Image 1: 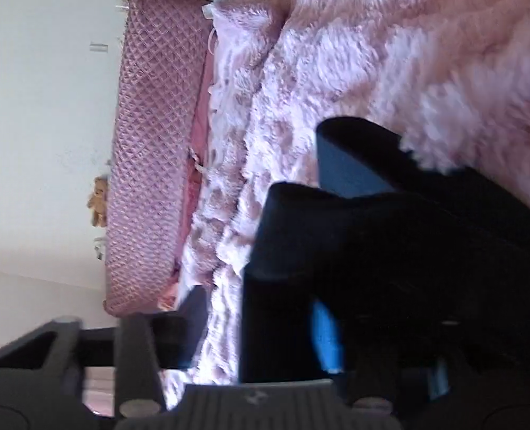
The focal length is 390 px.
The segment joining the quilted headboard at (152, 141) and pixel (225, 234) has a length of 4.4 ft.
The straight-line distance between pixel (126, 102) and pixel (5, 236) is 4.6 ft.
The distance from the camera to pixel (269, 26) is 2.0 ft.
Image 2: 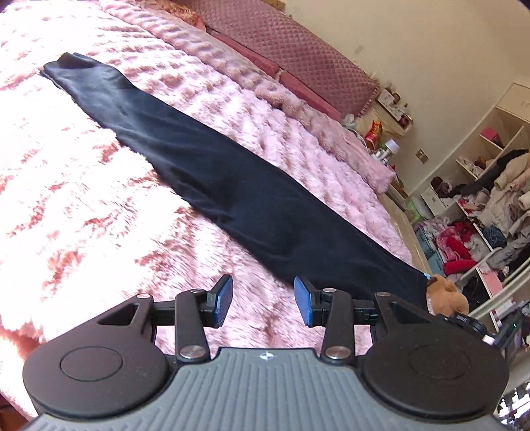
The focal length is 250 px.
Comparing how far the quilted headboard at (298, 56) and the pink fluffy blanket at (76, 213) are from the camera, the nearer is the pink fluffy blanket.
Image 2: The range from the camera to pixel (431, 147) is 6.9 ft.
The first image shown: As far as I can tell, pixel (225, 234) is 2.4 ft from the camera.
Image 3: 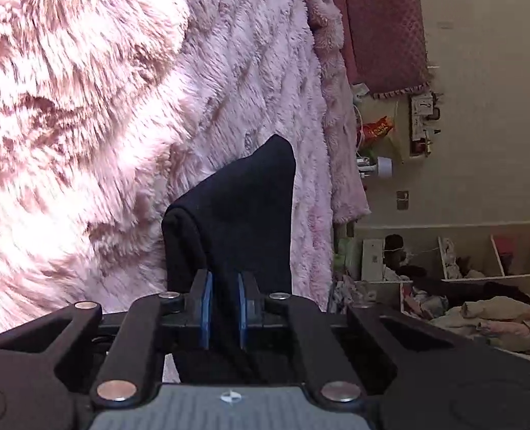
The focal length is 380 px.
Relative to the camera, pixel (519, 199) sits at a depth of 7.9 ft.
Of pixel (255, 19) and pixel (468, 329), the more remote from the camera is pixel (468, 329).
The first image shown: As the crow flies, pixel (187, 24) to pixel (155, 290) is 5.1 ft.
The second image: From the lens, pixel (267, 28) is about 5.1 ft away.
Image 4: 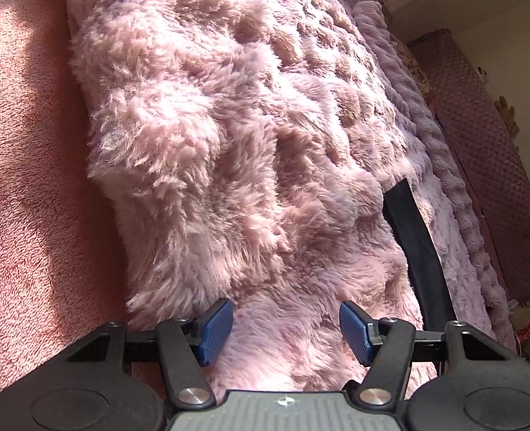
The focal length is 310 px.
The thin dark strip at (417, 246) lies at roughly 1.2 ft from the camera.
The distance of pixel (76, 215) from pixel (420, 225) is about 1.3 ft.
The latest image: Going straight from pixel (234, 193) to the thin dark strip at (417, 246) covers 0.9 ft.
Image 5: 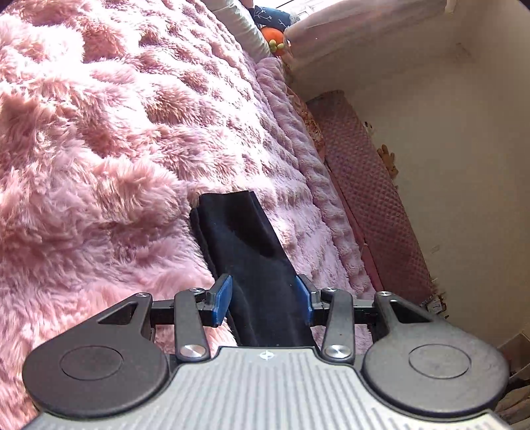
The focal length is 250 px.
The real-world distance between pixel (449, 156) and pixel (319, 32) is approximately 5.3 ft.
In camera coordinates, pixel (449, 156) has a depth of 5.9 ft.
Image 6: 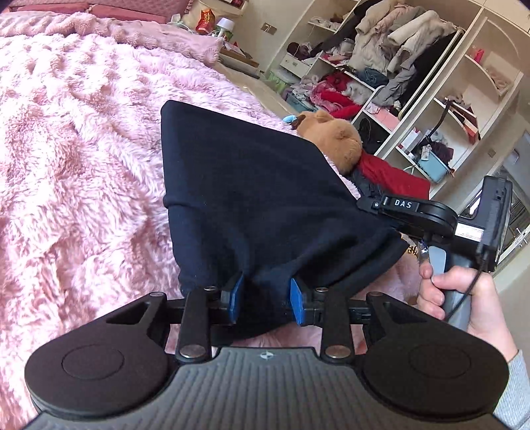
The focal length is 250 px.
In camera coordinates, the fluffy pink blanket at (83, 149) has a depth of 0.6 ft.
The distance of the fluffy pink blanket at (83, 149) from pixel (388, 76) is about 6.8 ft.
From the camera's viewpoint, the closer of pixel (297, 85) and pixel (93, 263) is pixel (93, 263).
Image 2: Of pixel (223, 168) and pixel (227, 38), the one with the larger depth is pixel (227, 38).
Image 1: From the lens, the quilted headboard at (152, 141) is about 6.3 ft away.
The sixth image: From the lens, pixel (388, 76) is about 5.1 ft away.
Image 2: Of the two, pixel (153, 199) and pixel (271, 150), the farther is pixel (271, 150).
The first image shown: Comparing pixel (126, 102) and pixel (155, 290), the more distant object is pixel (155, 290).
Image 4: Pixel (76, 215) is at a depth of 0.4 ft.
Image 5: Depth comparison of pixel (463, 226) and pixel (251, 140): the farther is pixel (463, 226).
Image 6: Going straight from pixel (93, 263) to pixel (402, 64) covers 6.6 ft.
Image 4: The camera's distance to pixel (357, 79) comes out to 1.6 ft.
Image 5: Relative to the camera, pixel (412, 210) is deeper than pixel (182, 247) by 5.9 ft.
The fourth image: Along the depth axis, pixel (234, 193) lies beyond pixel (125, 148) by 0.2 ft.
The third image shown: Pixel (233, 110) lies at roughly 1.0 ft from the camera.
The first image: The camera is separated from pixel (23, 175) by 7.0 ft.
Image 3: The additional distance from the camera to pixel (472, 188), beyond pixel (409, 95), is 1.4 ft.
